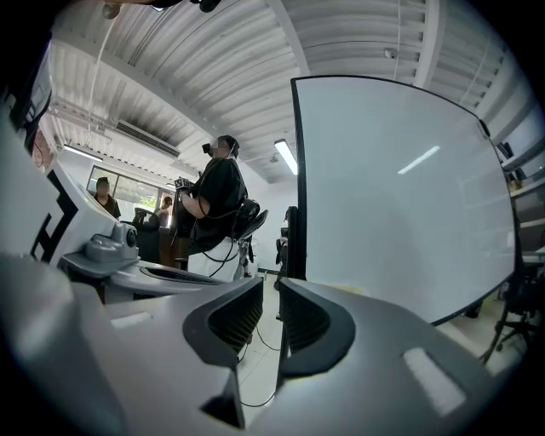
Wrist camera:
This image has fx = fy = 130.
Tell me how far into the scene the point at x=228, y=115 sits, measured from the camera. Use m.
It's roughly 1.71 metres from the lens.
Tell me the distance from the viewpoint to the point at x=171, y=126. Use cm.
It's about 171 centimetres away.
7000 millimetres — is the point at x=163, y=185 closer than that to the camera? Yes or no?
Yes.
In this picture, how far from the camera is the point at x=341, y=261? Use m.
It's roughly 0.25 metres from the lens.
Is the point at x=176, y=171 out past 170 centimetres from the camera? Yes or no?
Yes.
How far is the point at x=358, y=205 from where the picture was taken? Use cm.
It's 26 centimetres away.
